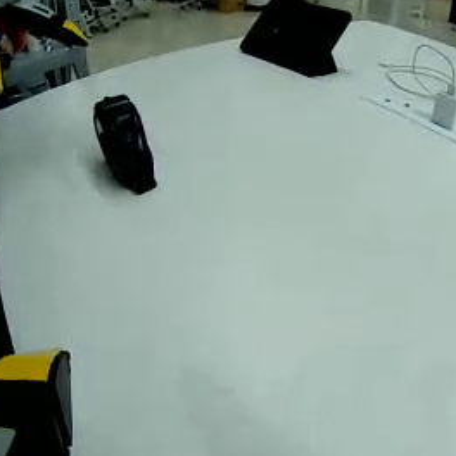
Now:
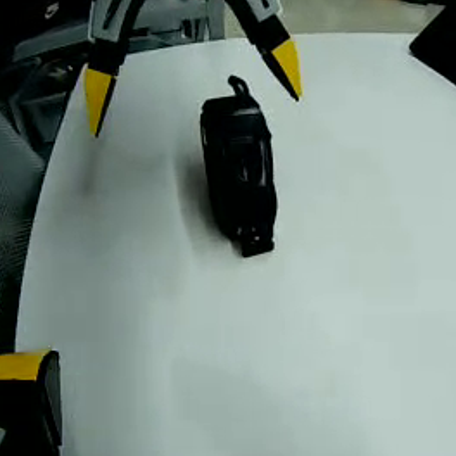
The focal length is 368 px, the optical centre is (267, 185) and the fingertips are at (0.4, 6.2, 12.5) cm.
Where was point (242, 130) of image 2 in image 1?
[122, 112]
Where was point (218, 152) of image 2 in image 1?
[110, 130]
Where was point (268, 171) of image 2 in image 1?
[142, 136]
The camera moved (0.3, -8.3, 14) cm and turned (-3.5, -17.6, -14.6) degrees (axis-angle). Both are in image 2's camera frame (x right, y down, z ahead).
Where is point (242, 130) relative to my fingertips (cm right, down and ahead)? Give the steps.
Match in image 1: (122, 112)
Lens distortion: too large to triangulate
Depth ≈ 23.8 cm
Right of the camera = (x − centre x) × depth / focal length = (242 − 267) × 23.8 / 368 = -1.6 cm
Down from the camera = (y − centre y) × depth / focal length = (130 − 185) × 23.8 / 368 = -3.6 cm
From the fingertips = (right, down, depth) − fingertips = (-1.6, -3.6, 23.8) − (0.4, 6.2, 12.5) = (-2.0, -9.8, 11.3) cm
If I closed now, would that point be between the fingertips? no
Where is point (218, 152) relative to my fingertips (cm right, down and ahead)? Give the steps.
Match in image 1: (110, 130)
Lens distortion: too large to triangulate
Depth ≈ 23.8 cm
Right of the camera = (x − centre x) × depth / focal length = (218 − 267) × 23.8 / 368 = -3.2 cm
Down from the camera = (y − centre y) × depth / focal length = (152 − 185) × 23.8 / 368 = -2.1 cm
From the fingertips = (right, down, depth) − fingertips = (-3.2, -2.1, 23.8) − (0.4, 6.2, 12.5) = (-3.6, -8.3, 11.3) cm
If I closed now, would that point be between the fingertips? no
